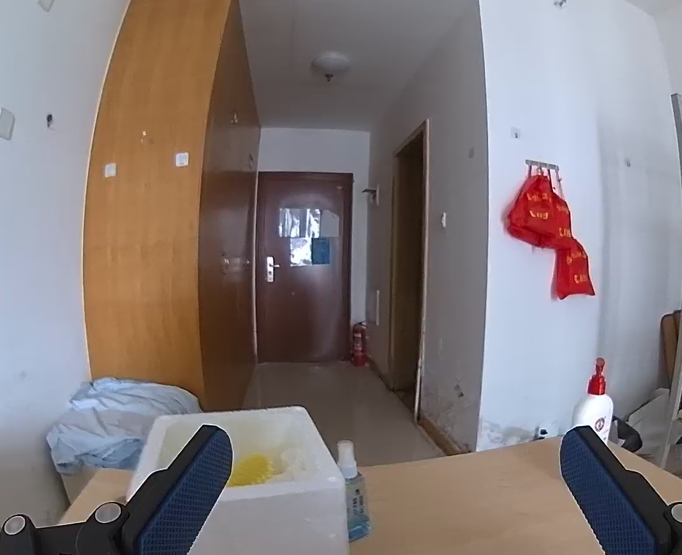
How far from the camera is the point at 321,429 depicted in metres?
2.435

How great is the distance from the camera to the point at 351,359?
13.600 ft

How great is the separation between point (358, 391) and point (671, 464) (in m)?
2.487

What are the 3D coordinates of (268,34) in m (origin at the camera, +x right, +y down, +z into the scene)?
(-0.523, -1.599, 2.205)

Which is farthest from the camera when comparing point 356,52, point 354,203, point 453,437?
point 354,203

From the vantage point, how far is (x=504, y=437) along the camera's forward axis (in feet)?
5.658

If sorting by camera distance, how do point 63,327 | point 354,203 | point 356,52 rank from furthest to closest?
1. point 354,203
2. point 356,52
3. point 63,327

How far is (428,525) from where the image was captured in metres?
0.419

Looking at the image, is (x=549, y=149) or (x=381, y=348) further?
(x=381, y=348)

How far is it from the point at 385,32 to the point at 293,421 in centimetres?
249.1

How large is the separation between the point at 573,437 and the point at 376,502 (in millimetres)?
474

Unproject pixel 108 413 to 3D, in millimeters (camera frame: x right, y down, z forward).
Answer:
(-939, 501, 1291)

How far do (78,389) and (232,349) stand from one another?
3.948 feet

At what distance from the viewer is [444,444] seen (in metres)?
2.063

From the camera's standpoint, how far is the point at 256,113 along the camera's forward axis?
11.110ft

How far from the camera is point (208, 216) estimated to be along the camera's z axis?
1.819 metres

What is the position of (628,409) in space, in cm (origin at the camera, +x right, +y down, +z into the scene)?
(176.2, 79.5, 185.2)

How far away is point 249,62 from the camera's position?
2595 mm

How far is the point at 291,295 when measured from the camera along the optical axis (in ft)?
13.710

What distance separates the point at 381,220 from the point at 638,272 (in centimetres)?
227.8

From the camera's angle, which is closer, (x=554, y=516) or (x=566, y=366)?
(x=554, y=516)

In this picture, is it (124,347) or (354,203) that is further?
(354,203)

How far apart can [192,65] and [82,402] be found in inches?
61.04
